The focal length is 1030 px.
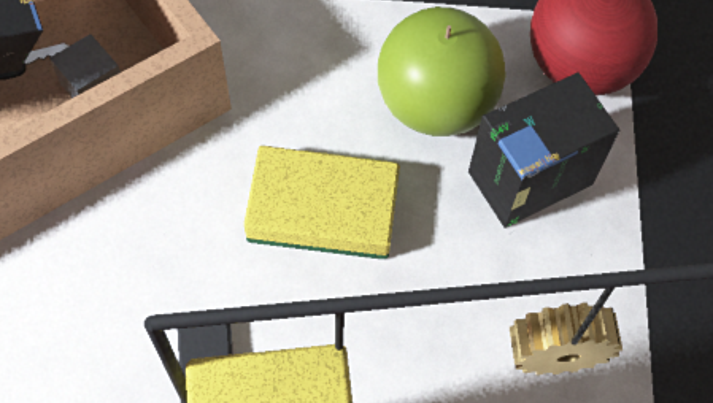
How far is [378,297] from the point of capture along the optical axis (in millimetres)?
392

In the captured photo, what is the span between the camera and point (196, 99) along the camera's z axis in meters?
0.644

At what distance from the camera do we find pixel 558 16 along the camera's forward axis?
0.640 m

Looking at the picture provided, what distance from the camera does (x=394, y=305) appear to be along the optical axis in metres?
0.392

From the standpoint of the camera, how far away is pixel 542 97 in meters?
0.606

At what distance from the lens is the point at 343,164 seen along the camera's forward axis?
63.5 centimetres

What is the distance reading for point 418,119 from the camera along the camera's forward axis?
632 millimetres

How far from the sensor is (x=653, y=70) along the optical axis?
703mm

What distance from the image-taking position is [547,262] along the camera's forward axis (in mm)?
635
